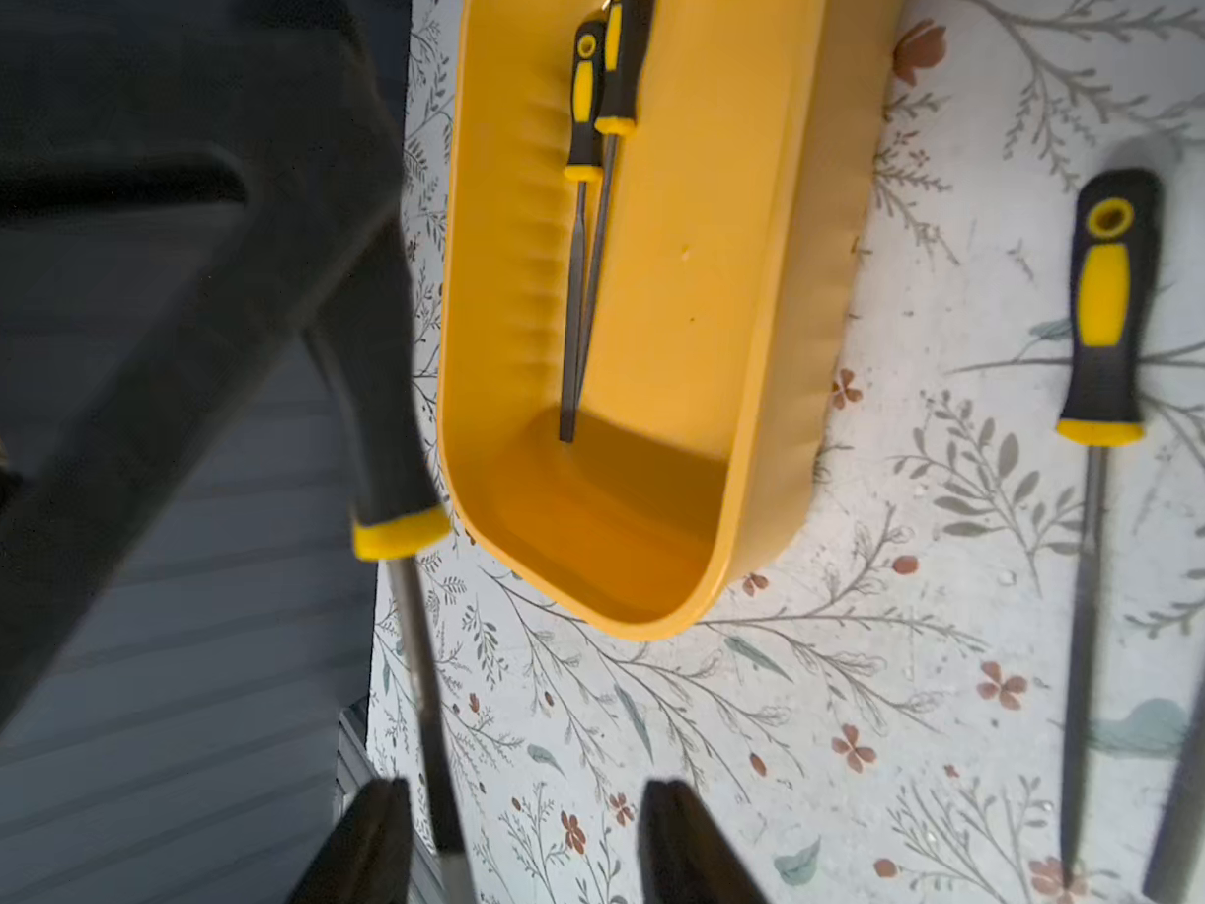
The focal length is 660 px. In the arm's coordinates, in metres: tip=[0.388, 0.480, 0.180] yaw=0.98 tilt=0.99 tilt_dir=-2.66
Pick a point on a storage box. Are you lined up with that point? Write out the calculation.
Storage box: at (739, 286)
Where the gripper would land, going straight down: (989, 606)
Error right in the image ≈ -0.086 m
Error up in the image ≈ 0.096 m
Image right, in the arm's axes = (cos(yaw), sin(yaw)) = (cos(0.98), sin(0.98)) = (0.557, 0.830)
Image up, in the arm's axes = (-sin(yaw), cos(yaw)) = (-0.830, 0.557)
Move = error right × image right + error up × image up = -0.086 × (0.557, 0.830) + 0.096 × (-0.830, 0.557) = (-0.128, -0.018) m
Goal = tip + move = (0.388, 0.480) + (-0.128, -0.018) = (0.260, 0.462) m
Length of the move = √((-0.128)² + (-0.018)²) = 0.129 m
Lined up (within 0.02 m)? 0.129 ≥ 0.02, so no
